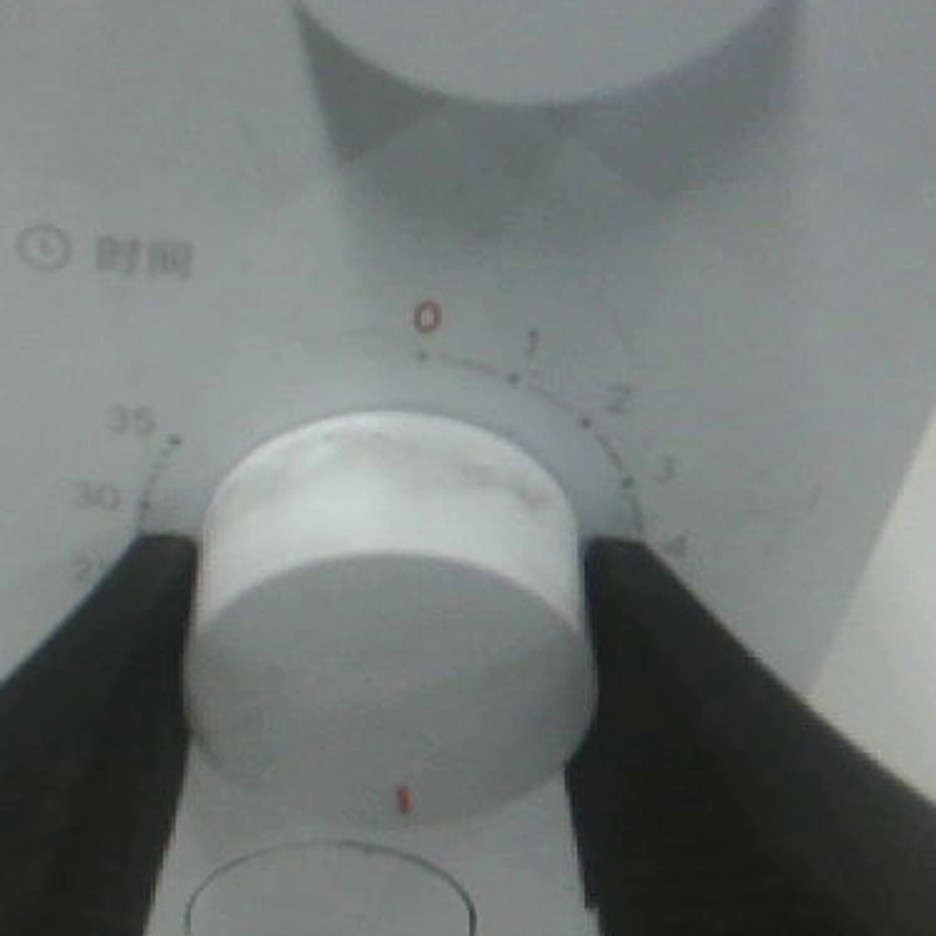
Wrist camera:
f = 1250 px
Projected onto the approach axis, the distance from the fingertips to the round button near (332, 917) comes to 16 millimeters.
